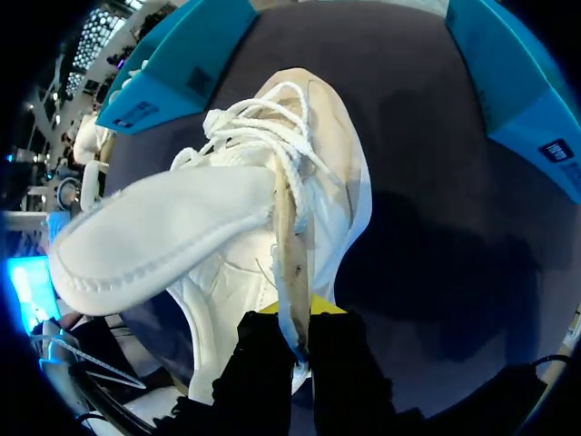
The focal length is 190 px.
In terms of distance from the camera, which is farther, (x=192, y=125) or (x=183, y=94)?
(x=192, y=125)

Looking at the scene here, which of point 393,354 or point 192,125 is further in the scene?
point 192,125

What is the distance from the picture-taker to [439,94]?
0.152 metres

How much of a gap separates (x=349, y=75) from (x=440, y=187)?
0.173m

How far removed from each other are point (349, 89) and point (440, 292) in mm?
256

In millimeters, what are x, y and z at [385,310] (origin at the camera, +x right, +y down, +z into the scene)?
(89, 94, 178)

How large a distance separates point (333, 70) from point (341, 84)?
29mm

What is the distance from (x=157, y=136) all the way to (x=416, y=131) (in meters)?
0.456

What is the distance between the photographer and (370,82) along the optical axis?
0.581 ft

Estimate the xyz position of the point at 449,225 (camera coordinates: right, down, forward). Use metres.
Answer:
(0.154, 0.003, 0.158)

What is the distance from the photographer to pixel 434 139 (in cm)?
16.0

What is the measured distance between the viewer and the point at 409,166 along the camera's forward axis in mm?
170

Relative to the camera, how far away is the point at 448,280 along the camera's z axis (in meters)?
0.158

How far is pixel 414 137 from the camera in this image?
167mm

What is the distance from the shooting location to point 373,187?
0.597 ft

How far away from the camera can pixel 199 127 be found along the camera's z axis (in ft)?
0.808

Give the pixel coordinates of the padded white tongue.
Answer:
[153,241]

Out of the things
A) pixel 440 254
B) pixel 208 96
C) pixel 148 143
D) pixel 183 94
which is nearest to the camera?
pixel 440 254
